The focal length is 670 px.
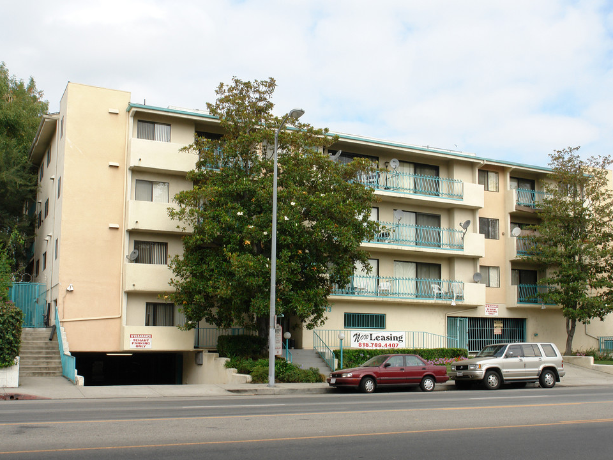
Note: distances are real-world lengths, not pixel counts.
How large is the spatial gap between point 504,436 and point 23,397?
44.1 ft

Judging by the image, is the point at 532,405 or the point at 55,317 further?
the point at 55,317

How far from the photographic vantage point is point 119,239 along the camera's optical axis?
27.6 m

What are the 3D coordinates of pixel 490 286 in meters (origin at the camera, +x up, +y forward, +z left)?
(-2.90, 34.26, -9.46)

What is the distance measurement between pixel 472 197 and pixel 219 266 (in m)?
15.1

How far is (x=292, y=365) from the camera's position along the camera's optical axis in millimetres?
24390

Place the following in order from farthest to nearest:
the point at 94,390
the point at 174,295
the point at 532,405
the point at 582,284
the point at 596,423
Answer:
1. the point at 582,284
2. the point at 174,295
3. the point at 94,390
4. the point at 532,405
5. the point at 596,423

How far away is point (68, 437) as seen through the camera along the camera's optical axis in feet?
32.4

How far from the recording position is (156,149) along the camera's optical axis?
91.3ft

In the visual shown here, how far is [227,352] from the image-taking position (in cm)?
2587

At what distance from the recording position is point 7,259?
30.3 metres

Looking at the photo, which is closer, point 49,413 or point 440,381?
point 49,413

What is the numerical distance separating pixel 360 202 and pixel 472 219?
10968 millimetres

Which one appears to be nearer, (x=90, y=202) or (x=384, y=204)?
(x=90, y=202)

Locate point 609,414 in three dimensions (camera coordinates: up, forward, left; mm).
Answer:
(-3809, 13798, -6264)

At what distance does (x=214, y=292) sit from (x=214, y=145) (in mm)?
5753

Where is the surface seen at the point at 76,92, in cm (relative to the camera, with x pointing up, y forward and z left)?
(565, 2750, 947)

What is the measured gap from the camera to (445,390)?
23.6 meters

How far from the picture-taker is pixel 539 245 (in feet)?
111

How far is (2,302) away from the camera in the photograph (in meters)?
21.0

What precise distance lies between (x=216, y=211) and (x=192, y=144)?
4.64 m

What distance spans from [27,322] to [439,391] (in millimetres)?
17157

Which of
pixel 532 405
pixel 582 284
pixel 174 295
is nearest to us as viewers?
pixel 532 405
